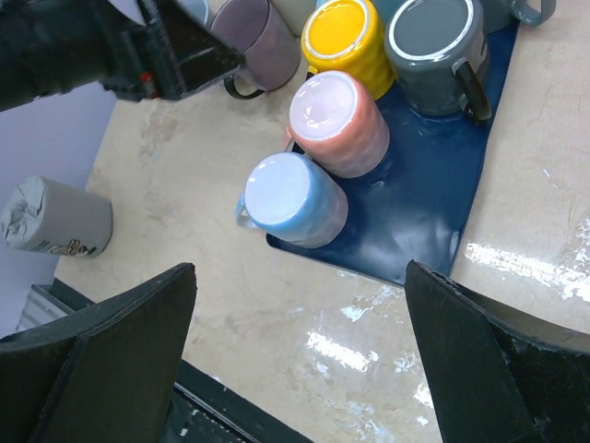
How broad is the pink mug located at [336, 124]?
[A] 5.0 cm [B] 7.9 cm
[B]
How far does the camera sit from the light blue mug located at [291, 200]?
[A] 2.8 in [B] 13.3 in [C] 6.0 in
[B]
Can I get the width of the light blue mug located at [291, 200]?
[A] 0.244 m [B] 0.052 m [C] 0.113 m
[C]
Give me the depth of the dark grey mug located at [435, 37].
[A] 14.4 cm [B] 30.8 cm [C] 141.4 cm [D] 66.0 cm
[B]
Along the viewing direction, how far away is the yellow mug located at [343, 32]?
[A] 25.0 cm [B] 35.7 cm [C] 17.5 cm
[B]
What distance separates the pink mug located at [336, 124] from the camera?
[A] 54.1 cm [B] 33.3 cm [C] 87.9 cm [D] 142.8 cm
[B]
